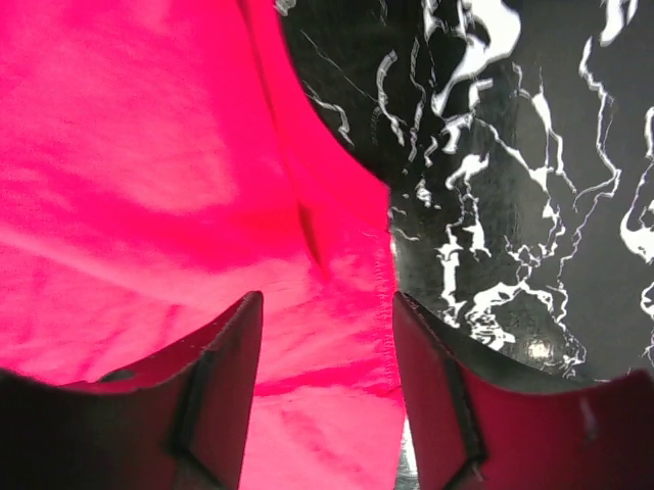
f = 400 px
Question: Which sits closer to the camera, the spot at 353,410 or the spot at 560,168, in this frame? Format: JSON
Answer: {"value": "spot at 560,168"}

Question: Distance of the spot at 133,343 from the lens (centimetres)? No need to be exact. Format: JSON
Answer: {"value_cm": 26}

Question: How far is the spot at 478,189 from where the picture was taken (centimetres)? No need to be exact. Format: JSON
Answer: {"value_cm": 20}

